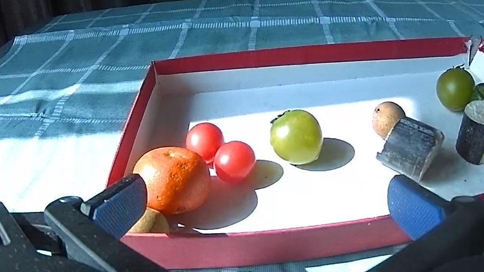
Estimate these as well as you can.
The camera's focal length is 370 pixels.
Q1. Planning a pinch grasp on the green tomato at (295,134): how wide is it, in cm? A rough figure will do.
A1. Best guess: 3 centimetres.

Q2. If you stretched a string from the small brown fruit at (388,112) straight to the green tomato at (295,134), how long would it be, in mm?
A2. About 70 millimetres apart.

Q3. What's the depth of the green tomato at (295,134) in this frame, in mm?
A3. Looks like 227 millimetres.

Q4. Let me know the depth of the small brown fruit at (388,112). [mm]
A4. The small brown fruit at (388,112) sits about 245 millimetres away.

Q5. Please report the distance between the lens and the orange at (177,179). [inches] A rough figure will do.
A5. The depth is 7 inches.

